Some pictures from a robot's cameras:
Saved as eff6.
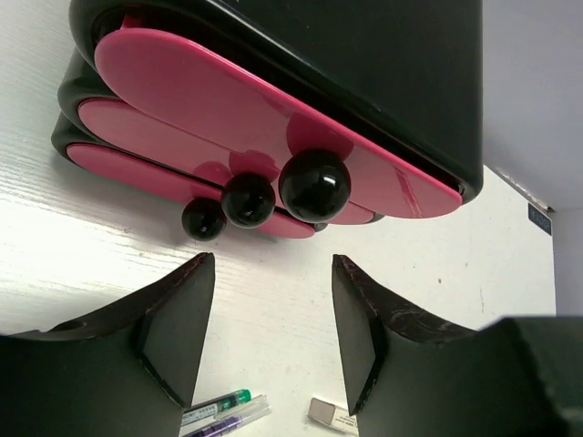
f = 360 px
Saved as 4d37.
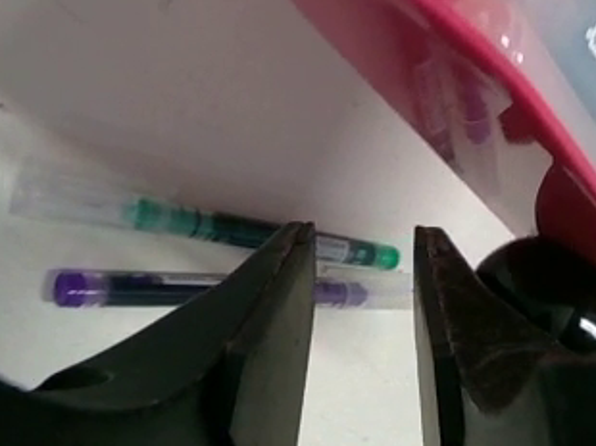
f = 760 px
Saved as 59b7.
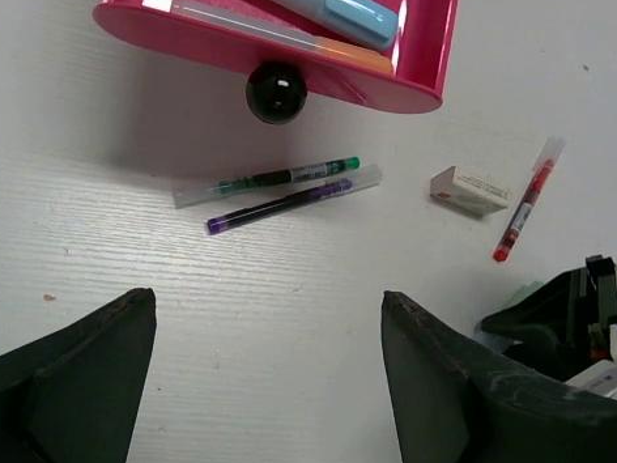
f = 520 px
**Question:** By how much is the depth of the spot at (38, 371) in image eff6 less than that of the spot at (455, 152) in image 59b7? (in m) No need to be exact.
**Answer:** 0.39 m.

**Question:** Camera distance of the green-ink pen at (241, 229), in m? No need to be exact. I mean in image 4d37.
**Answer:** 0.24 m.

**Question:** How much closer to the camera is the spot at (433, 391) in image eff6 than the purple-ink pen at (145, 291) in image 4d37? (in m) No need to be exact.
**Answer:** 0.17 m.

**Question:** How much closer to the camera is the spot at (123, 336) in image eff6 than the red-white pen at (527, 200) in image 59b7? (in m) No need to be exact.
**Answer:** 0.38 m.

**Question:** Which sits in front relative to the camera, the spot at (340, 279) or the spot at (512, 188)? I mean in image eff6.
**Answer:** The spot at (340, 279).

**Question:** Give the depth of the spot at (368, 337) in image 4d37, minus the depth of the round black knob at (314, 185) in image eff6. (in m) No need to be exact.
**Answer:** 0.16 m.

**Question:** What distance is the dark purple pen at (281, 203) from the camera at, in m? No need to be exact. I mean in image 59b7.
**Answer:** 0.36 m.

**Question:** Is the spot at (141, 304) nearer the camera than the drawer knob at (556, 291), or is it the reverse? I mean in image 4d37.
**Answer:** The drawer knob at (556, 291).

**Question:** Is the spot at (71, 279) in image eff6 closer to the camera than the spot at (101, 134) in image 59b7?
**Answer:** Yes.

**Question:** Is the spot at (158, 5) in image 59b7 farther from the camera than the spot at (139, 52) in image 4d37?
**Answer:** Yes.

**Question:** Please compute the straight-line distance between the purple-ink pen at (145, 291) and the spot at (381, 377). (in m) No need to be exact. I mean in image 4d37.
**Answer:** 0.12 m.

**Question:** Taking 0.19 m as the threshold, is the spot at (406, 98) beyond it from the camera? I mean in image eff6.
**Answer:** No.

